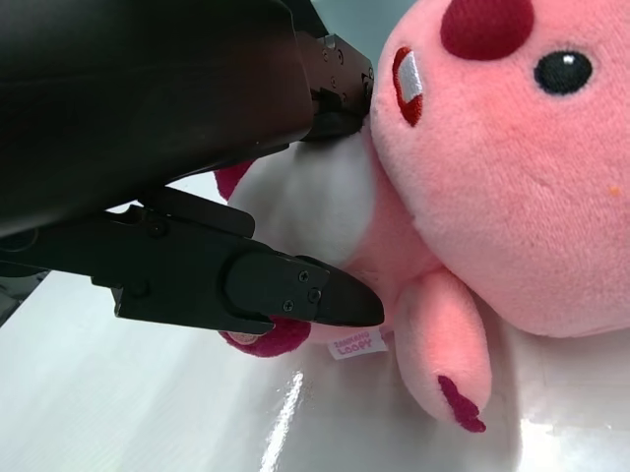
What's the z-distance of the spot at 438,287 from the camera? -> Approximately 122mm
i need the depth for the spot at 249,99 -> Approximately 75mm
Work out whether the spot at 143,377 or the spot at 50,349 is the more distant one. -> The spot at 50,349
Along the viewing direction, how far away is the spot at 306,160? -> Approximately 128mm
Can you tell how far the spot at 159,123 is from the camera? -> Approximately 64mm
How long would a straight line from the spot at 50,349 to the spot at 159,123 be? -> Approximately 343mm
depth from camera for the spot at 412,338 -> Approximately 116mm
